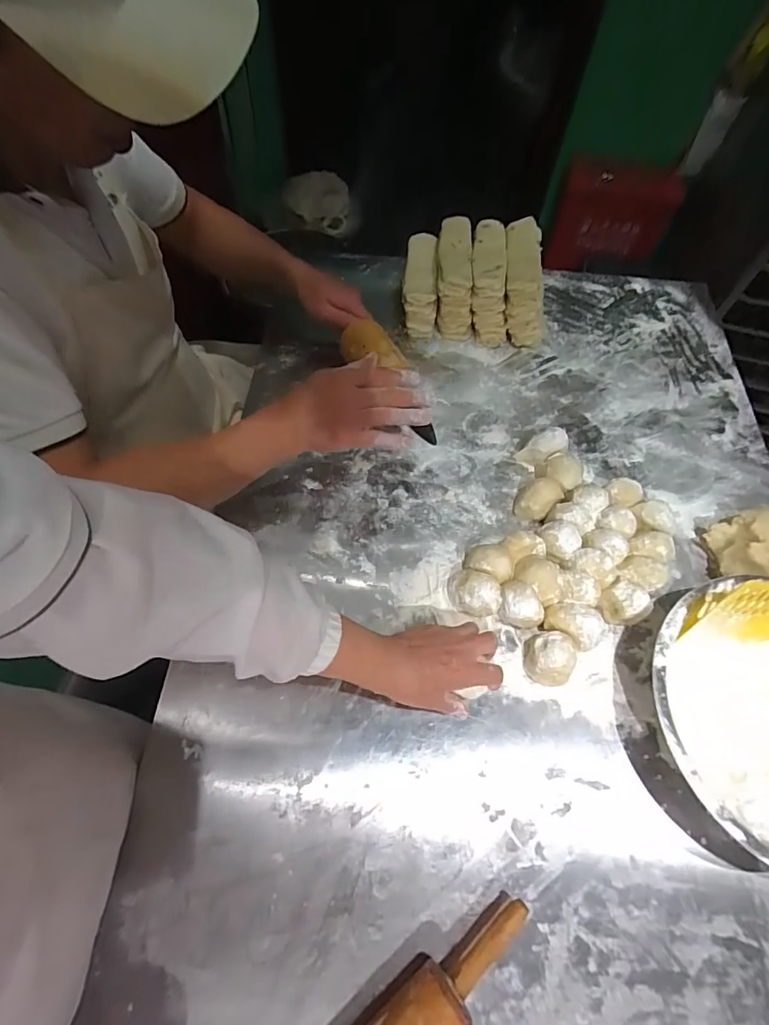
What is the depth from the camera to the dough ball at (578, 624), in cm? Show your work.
Opposite edges: (547, 607), (600, 641)
True span across the line of sight: about 7.4 cm
Span in the image = sqrt((600 - 547)^2 + (641 - 607)^2) = 63 px
Focal length: about 480 px
Distance = focal length * true span / span in the image = 480 * 7.4 / 63 = 56.4 cm
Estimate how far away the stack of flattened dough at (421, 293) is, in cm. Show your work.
Opposite edges: (419, 233), (419, 339)
True span across the line of sight: about 18.1 cm
Span in the image = 339 - 233 = 106 px
Distance = focal length * true span / span in the image = 480 * 18.1 / 106 = 82.0 cm
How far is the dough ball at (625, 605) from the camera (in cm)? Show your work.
Opposite edges: (604, 619), (645, 590)
True span across the line of sight: about 6.1 cm
Span in the image = sqrt((645 - 604)^2 + (619 - 590)^2) = 50 px
Distance = focal length * true span / span in the image = 480 * 6.1 / 50 = 58.6 cm
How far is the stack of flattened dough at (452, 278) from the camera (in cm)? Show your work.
Opposite edges: (454, 216), (454, 340)
True span across the line of sight: about 21.0 cm
Span in the image = 340 - 216 = 124 px
Distance = focal length * true span / span in the image = 480 * 21.0 / 124 = 81.3 cm
